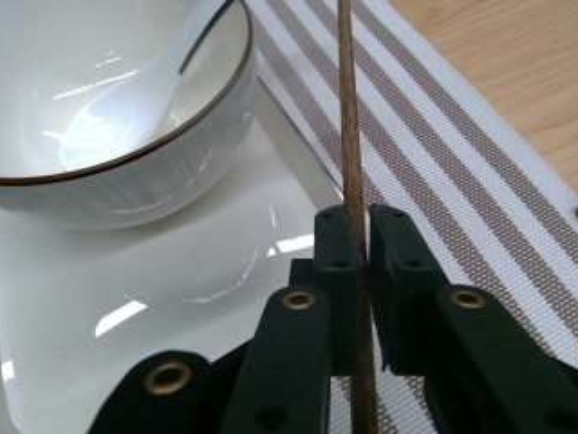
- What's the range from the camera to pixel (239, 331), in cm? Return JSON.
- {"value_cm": 15.3}
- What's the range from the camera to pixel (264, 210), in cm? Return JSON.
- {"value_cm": 17.7}
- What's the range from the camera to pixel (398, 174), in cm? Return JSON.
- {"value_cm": 18.6}
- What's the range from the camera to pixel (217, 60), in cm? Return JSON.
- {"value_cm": 15.7}
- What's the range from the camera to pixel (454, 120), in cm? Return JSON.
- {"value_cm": 20.0}
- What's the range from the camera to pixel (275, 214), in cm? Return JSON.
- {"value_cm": 17.6}
